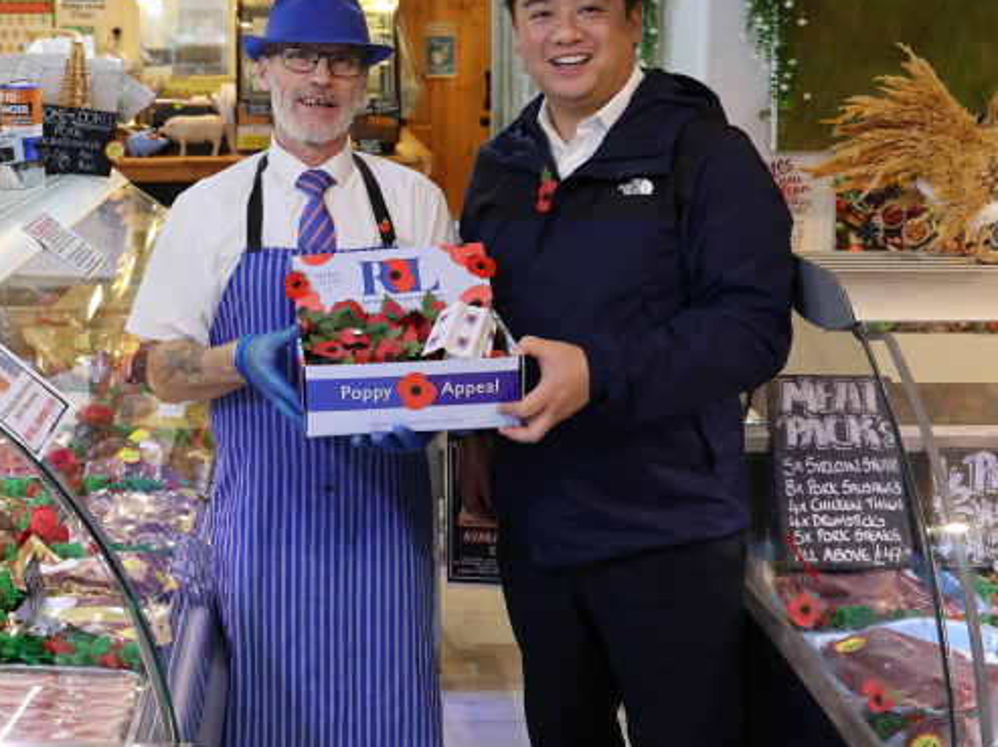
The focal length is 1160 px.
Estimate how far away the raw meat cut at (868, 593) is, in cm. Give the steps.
Endpoints: (775, 593), (953, 601)
Physical span ≈ 31.2 cm
Apparent span = √((953 - 775)² + (601 - 593)²) = 178 px
Distance = focal length × physical span / apparent span = 1160 × 31.2 / 178 = 203.3 cm
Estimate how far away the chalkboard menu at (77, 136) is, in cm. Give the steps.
Endpoints: (39, 140), (113, 140)
Physical span ≈ 21.1 cm
Apparent span = 113 - 39 = 74 px
Distance = focal length × physical span / apparent span = 1160 × 21.1 / 74 = 330.8 cm
